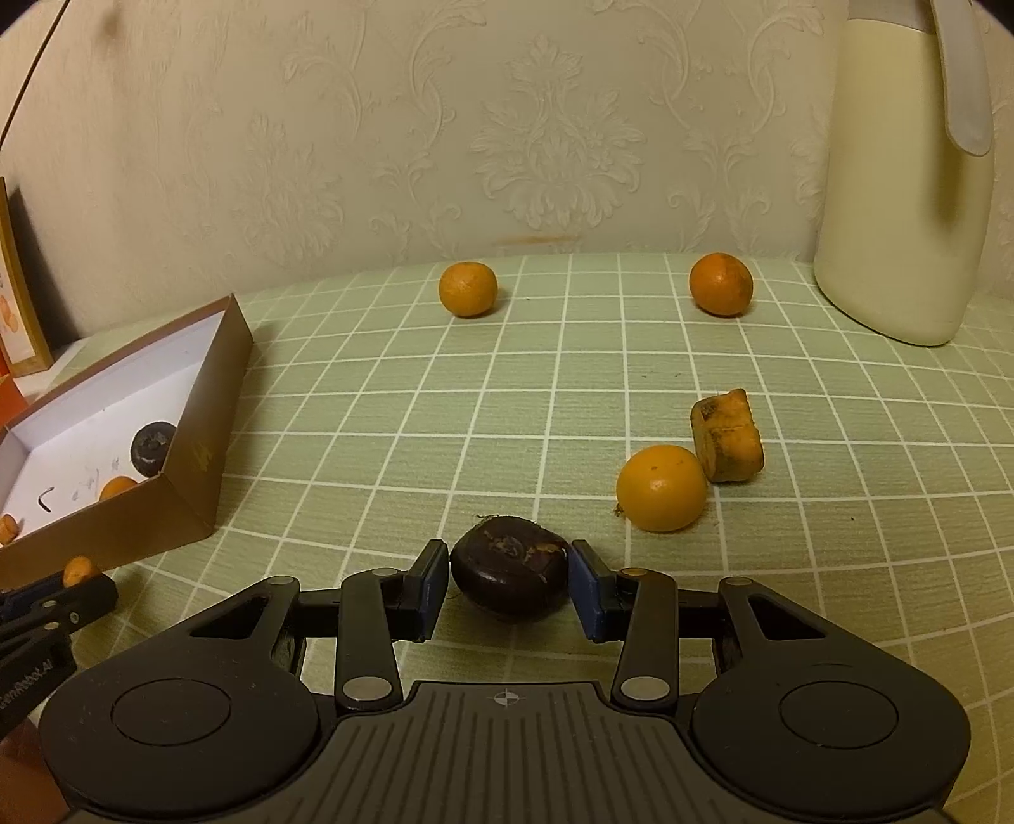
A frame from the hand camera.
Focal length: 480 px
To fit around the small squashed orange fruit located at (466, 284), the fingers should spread 3.8 cm.
